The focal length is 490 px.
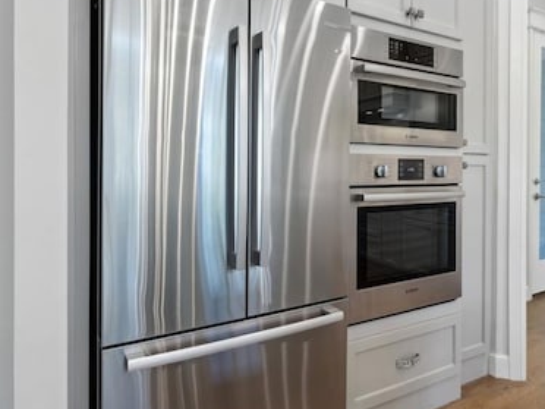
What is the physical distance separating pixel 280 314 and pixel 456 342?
121cm

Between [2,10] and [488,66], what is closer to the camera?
[2,10]

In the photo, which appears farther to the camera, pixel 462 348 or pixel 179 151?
pixel 462 348

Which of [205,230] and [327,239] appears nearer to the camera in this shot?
[205,230]

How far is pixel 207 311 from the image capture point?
157cm

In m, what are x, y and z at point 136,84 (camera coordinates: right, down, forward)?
(-0.39, -0.35, 1.38)

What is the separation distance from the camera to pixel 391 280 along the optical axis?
219 cm

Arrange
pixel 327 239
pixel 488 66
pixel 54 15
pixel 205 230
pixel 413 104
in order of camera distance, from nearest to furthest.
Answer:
pixel 54 15, pixel 205 230, pixel 327 239, pixel 413 104, pixel 488 66

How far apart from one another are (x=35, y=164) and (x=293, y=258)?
0.90 meters

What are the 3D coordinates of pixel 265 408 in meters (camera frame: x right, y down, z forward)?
(-0.02, 0.69, 1.71)

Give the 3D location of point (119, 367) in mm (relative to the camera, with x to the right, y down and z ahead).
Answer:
(-435, 459, 1421)

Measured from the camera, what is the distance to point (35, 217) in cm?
131

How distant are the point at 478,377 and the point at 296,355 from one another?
1516 millimetres

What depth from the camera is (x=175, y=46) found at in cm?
144

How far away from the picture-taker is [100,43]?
1.34 meters

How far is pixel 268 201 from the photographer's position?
1.67m

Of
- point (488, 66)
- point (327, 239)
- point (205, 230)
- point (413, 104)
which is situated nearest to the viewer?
point (205, 230)

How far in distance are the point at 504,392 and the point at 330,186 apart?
1.66 m

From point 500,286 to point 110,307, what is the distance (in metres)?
2.21

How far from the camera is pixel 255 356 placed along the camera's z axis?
1.68 meters

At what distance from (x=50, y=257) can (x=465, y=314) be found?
84.5 inches

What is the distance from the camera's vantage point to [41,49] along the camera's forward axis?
127 cm

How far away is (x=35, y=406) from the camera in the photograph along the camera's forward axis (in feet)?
4.42
